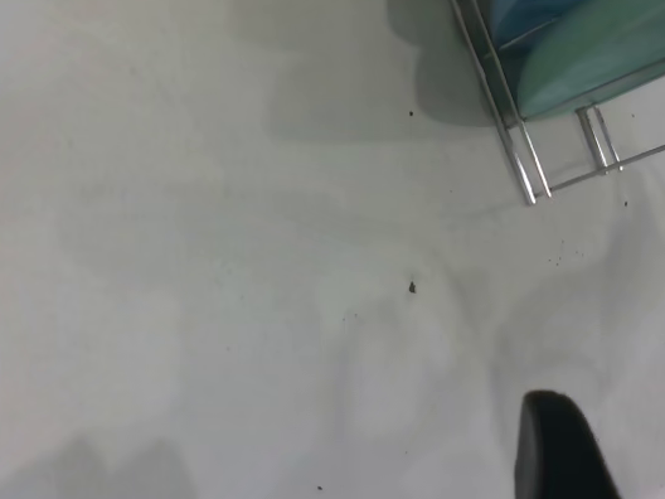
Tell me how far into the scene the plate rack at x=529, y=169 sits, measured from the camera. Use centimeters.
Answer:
The distance between the lens and the plate rack at x=529, y=169 is 37.3cm.
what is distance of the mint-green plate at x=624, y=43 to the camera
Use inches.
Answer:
Along the camera's viewing axis, the mint-green plate at x=624, y=43 is 11.2in out.
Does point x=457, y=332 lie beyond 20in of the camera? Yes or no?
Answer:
no
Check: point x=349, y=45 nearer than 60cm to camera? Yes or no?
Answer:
yes
